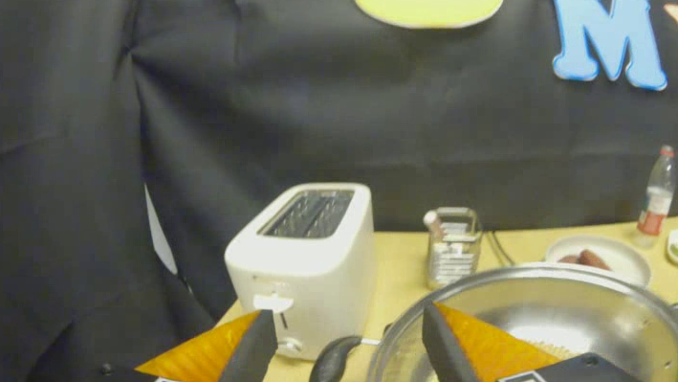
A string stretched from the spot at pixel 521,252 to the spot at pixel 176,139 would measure 75 centimetres.
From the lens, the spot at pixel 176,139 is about 60 centimetres away.
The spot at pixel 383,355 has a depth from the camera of 17 centimetres.
